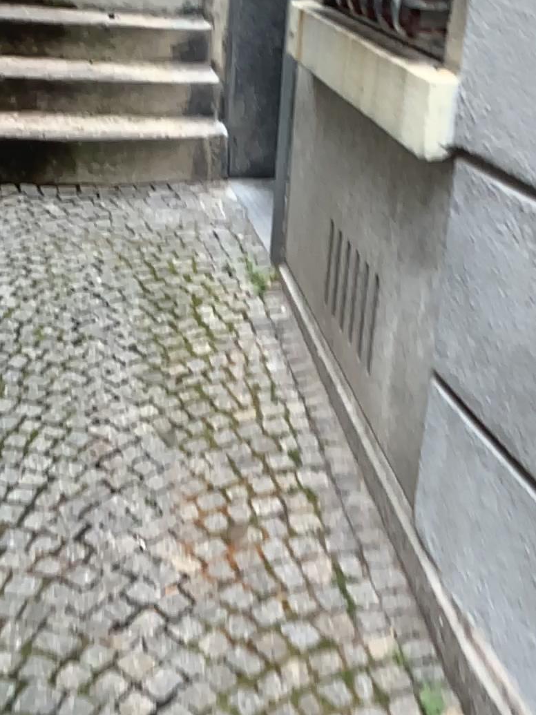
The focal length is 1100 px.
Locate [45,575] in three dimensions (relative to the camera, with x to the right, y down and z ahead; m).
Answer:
(-0.39, 0.38, 2.01)

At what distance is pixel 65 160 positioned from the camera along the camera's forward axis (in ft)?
13.7

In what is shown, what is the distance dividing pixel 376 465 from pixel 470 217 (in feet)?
2.28

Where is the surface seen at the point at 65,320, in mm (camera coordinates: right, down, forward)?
(-534, -98, 2941)

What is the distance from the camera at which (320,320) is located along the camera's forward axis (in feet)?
8.93

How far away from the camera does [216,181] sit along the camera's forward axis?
4.17 metres

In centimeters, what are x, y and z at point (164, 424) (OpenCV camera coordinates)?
(-23, 15, 251)

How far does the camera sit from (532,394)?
1557mm

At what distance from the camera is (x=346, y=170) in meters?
2.49

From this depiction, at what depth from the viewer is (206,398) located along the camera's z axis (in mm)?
2625

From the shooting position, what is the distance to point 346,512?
2216mm

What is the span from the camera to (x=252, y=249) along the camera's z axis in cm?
347

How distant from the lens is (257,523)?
2.19 meters
